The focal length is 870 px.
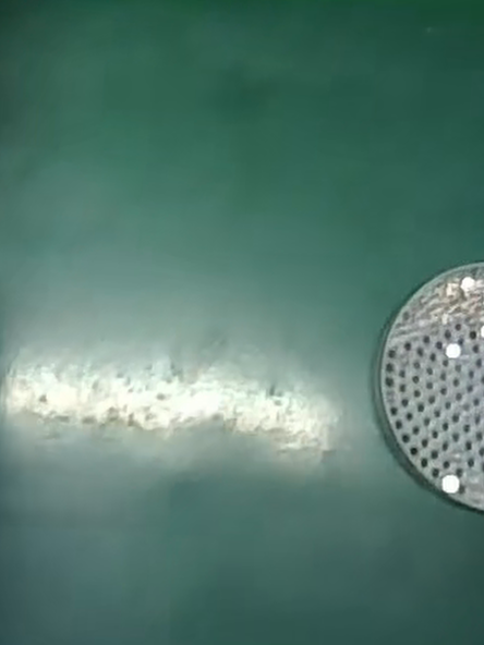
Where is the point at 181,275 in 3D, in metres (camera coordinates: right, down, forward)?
(-0.031, -0.024, 0.442)

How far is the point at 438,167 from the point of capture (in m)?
0.473

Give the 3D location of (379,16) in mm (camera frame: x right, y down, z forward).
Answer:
(78, -172, 475)

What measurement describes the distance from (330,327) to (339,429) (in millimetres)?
50

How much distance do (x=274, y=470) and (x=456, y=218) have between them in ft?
0.538

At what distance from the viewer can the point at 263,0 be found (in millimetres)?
462

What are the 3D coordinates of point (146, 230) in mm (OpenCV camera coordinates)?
(-49, -47, 444)

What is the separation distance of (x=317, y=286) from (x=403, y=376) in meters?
0.061

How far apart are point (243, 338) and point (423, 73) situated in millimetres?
181

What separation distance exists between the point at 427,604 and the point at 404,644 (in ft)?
0.067

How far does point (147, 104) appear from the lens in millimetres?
455

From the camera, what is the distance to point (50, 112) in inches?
17.70

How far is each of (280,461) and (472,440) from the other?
91mm

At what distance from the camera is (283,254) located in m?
0.450

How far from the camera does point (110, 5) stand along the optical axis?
0.454 metres

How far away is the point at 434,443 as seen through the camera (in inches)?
16.88

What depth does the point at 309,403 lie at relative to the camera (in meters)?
0.436

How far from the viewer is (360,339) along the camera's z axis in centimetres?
44.6
